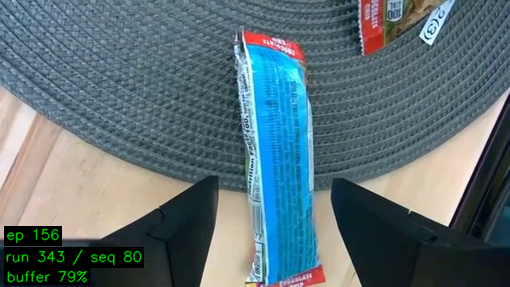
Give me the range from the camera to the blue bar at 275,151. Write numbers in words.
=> twelve centimetres
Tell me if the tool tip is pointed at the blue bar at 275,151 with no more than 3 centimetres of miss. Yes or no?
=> yes
